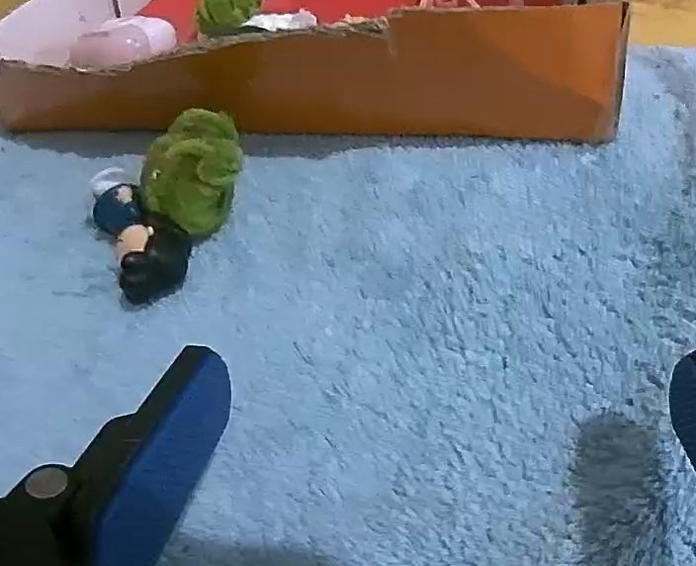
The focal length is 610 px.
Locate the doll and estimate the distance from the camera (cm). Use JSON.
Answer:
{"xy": [145, 239], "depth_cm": 17.1}

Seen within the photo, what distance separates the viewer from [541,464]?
0.13 m

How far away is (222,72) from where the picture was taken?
0.19 meters

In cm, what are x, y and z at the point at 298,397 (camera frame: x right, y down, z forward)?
(-1.3, 2.8, 15.0)

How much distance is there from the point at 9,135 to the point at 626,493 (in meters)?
0.29

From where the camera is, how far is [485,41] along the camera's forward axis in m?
0.17

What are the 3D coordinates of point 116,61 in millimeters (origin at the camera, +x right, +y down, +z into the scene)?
(-105, -92, 244)

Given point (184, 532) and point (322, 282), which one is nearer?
point (184, 532)

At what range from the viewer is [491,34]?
16.4cm

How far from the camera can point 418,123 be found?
206mm

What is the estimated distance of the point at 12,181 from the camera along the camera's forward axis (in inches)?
9.15

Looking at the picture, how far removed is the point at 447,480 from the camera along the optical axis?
128 mm

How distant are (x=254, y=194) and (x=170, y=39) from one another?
0.11 m

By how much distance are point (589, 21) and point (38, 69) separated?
0.20 meters

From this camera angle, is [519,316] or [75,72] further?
[75,72]

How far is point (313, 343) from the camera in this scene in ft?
0.53

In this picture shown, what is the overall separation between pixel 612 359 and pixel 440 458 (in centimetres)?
4.9

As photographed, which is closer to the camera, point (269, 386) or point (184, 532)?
point (184, 532)
